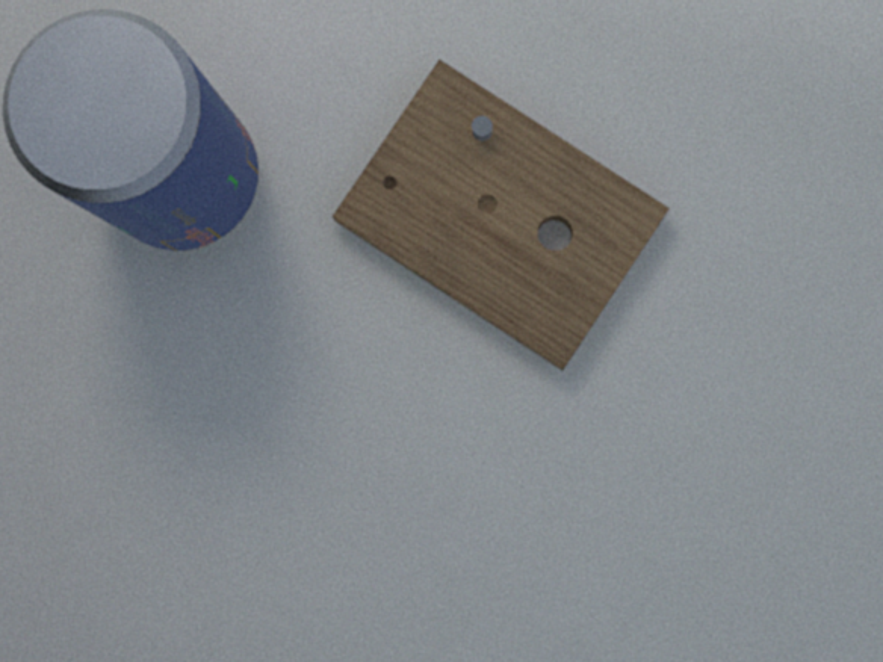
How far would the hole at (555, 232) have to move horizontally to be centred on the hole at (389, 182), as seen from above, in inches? 3.1
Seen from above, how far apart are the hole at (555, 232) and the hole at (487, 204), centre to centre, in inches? 1.3
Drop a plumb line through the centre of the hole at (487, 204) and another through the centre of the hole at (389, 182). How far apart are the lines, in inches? 1.8
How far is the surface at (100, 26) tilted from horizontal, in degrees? 0
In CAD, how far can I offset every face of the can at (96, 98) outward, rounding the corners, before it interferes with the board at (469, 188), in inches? 1.5
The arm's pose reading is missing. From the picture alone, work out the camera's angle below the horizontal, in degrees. 83
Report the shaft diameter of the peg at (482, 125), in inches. 0.4
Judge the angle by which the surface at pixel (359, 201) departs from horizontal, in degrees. 0
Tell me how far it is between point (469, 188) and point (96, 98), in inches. 6.6
